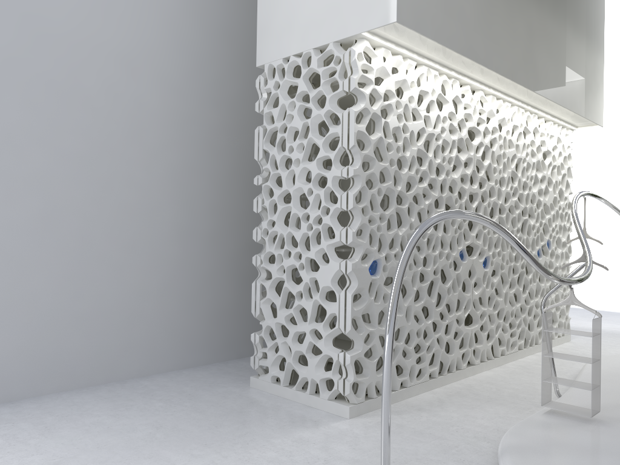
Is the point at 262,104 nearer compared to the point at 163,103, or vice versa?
the point at 262,104

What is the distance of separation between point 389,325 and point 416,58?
108 inches

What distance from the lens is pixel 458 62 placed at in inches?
203

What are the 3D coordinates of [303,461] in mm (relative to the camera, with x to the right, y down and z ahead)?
(-42, 1493, 3507)

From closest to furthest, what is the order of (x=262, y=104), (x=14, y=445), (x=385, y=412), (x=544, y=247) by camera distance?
(x=385, y=412)
(x=14, y=445)
(x=262, y=104)
(x=544, y=247)

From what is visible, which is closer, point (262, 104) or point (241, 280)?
point (262, 104)

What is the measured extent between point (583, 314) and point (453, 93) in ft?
24.3

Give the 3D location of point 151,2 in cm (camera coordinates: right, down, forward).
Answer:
(-163, -237, 554)

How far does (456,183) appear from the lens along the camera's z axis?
553 cm

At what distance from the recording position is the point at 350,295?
4.34 metres

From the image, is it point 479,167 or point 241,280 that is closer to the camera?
point 479,167

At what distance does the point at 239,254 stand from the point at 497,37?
143 inches

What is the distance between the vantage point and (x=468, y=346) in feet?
18.8

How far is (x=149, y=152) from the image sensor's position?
5.53m

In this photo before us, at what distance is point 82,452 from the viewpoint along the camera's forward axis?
358cm

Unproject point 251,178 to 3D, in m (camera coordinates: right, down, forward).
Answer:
(-0.71, -0.65, 6.50)

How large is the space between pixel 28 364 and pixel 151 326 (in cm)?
120

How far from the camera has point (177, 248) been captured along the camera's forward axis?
5782mm

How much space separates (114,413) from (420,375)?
276 centimetres

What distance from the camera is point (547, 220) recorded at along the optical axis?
7.26m

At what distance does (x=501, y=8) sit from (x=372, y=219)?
2627 millimetres

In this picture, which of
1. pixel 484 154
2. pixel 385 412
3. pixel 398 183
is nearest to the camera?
pixel 385 412

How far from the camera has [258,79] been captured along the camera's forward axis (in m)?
5.21
